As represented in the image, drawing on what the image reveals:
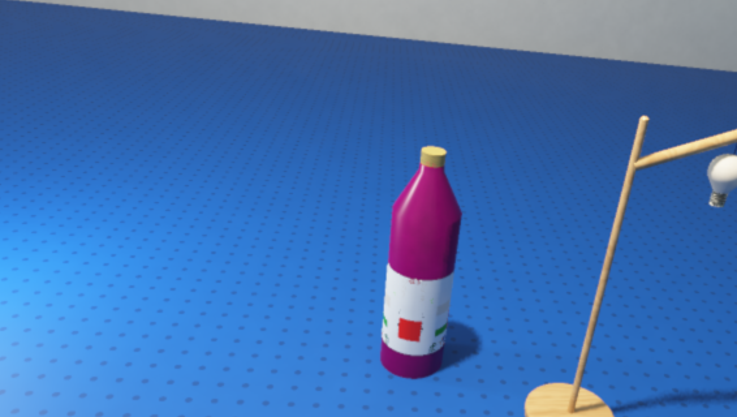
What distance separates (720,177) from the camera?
0.652m

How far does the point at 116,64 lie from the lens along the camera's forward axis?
2.300 meters

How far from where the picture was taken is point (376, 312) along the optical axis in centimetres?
100.7

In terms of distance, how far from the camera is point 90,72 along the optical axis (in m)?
2.181

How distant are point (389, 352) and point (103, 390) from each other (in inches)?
14.03

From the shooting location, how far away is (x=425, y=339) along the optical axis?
838mm

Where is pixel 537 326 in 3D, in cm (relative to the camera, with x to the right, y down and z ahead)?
(26.8, 18.7, 99.1)

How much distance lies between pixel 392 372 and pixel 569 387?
0.790 feet

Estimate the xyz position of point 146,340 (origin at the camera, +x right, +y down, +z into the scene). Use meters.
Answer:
(-0.302, 0.183, 0.917)

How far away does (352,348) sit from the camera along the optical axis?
920mm

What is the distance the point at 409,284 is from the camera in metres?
0.806

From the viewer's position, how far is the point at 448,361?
90.1 centimetres

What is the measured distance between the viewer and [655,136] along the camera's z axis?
201.4 cm

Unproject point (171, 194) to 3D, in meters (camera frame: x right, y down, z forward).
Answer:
(-0.397, -0.026, 1.362)
